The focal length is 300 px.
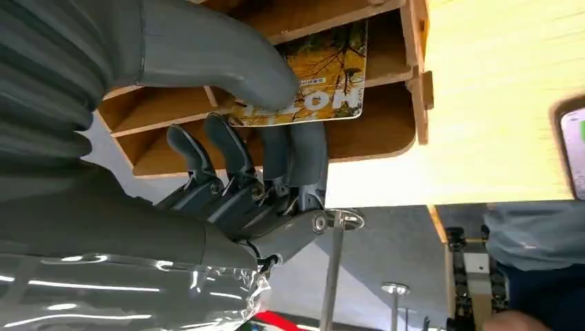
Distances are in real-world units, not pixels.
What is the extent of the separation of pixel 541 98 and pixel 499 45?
0.233 feet

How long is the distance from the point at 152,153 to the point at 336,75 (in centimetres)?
16.2

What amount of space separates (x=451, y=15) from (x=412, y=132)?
13.3 cm

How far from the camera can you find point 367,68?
4.57 inches

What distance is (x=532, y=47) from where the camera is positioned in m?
0.210

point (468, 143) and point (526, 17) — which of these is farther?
point (468, 143)

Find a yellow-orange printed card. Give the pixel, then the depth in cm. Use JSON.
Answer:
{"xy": [324, 76], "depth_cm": 11.8}

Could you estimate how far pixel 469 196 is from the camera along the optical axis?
39.2 centimetres

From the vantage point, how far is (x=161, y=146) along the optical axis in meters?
0.221

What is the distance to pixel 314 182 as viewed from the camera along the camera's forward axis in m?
0.126

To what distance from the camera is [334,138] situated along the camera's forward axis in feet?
0.471

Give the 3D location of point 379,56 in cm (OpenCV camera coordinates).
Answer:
(3.4, -4.4, 11.8)

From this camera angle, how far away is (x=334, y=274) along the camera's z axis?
78.90 inches

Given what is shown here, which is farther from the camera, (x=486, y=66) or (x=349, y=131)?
(x=486, y=66)

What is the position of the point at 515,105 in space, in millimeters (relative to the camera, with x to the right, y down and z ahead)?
(191, -53, 253)

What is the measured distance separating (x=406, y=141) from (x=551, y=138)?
24.7 cm

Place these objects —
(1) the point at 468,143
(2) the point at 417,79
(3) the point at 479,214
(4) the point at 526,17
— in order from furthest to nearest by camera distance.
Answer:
(3) the point at 479,214
(1) the point at 468,143
(4) the point at 526,17
(2) the point at 417,79

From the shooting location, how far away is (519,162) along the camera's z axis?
0.314 meters
